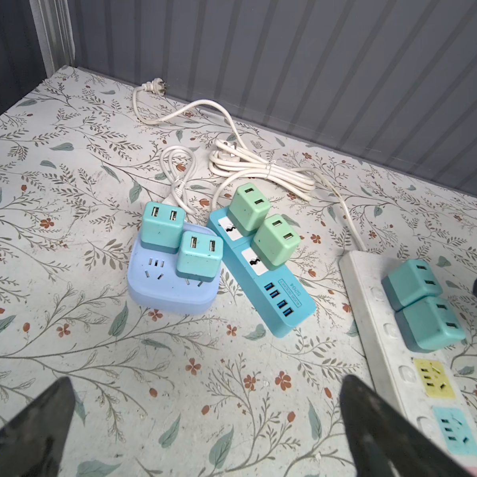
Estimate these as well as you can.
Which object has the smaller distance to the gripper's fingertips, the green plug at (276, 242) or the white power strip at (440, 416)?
The green plug.
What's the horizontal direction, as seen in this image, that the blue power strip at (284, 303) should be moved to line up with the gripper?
Left.
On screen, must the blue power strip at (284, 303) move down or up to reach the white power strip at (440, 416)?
Down.
